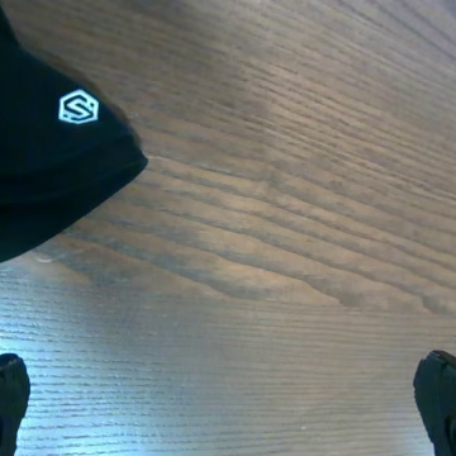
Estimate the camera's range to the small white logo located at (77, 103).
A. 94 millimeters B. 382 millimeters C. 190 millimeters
C
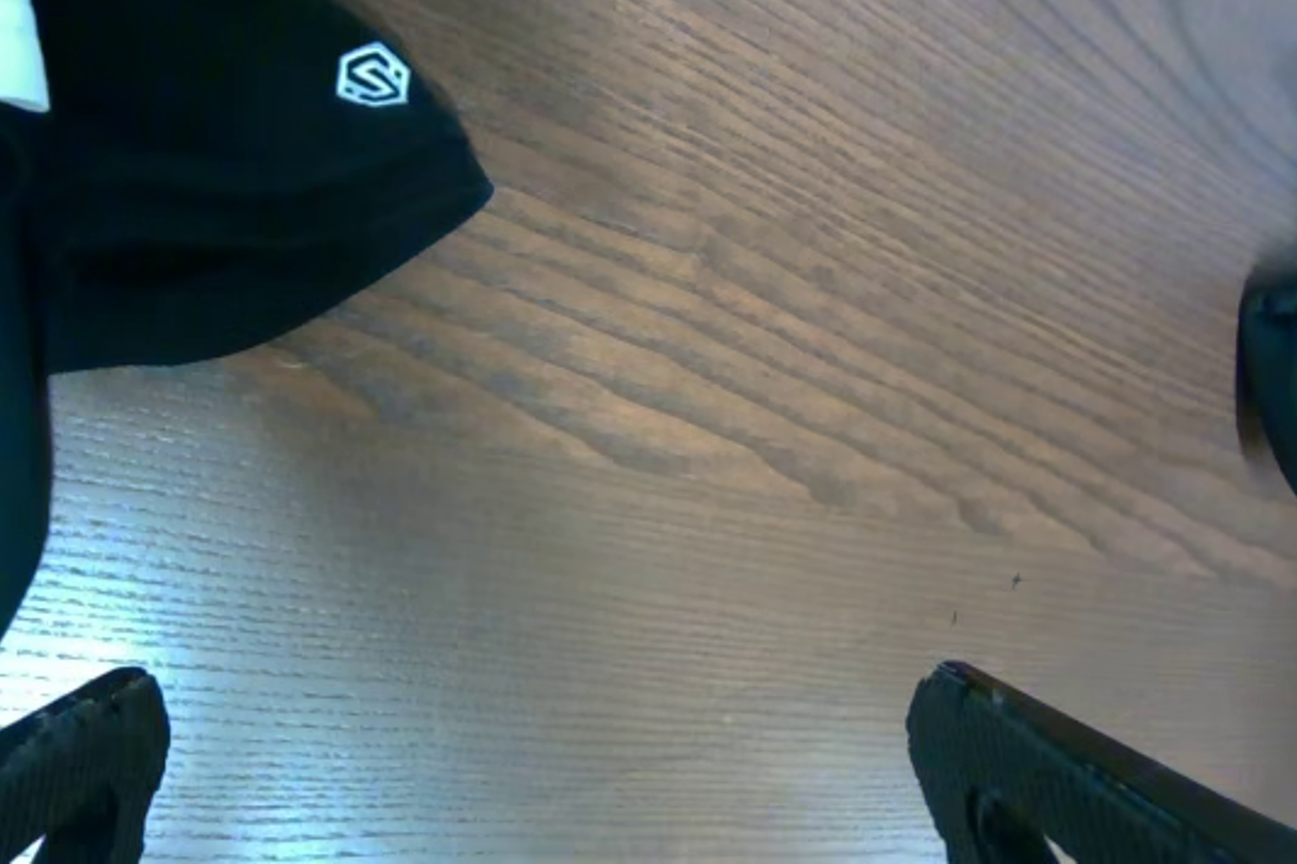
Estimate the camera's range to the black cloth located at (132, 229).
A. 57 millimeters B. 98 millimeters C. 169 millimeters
C
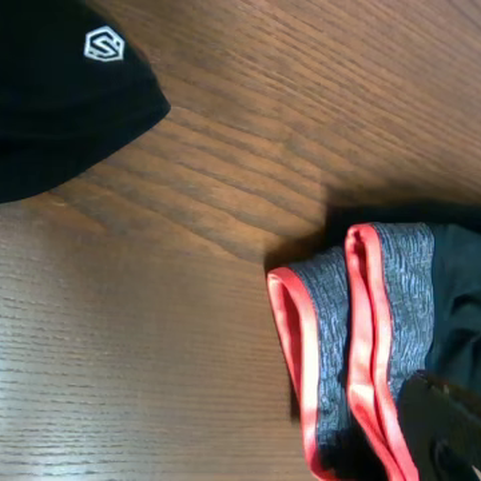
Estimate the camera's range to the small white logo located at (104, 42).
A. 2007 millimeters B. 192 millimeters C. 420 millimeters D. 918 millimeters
B
